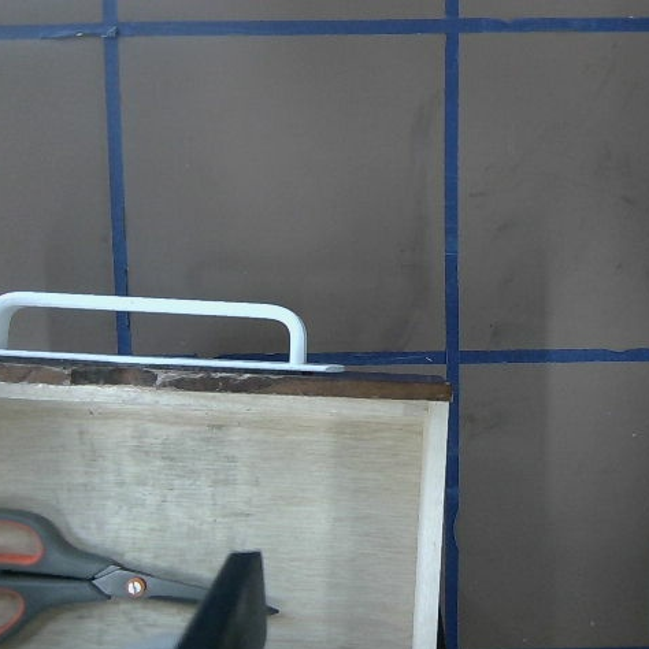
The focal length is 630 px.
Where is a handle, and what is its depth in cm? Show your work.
Pixel: (6, 540)
Opposite edges: (36, 572), (40, 516)
Size in pixels = sqrt((40 - 36)^2 + (572 - 516)^2) = 56 px
Real size ≈ 2.9 cm
Distance from the camera = focal length * real size / size in pixels = 630 * 2.9 / 56 = 32.6 cm
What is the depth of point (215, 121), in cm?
46.0
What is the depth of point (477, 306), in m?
0.475
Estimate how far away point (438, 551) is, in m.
0.347
